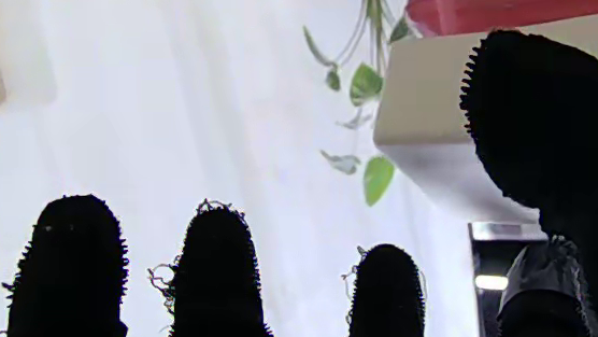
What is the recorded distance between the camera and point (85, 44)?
2.021 ft

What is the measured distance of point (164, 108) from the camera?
68.3 centimetres

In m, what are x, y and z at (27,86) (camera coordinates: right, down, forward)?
(-0.243, -0.076, 0.563)

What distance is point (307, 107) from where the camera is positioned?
918 millimetres

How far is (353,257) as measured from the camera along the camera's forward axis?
944 millimetres

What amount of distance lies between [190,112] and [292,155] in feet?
0.643

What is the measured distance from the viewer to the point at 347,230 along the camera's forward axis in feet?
3.109

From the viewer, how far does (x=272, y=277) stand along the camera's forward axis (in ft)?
2.557

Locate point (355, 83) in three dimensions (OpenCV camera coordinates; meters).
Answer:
(0.106, -0.155, 1.055)

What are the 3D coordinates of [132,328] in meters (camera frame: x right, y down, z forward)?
(-0.158, 0.154, 0.612)

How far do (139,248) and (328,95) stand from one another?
0.452m

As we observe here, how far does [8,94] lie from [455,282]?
950 mm

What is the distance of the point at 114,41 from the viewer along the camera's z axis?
0.645 m

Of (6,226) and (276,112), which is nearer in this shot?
(6,226)

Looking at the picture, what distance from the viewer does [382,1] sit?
1.082m

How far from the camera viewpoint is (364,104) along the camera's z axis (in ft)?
3.511

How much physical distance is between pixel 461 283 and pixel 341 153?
0.478 m

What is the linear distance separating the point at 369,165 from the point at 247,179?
0.338m

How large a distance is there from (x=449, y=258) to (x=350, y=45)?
497 mm
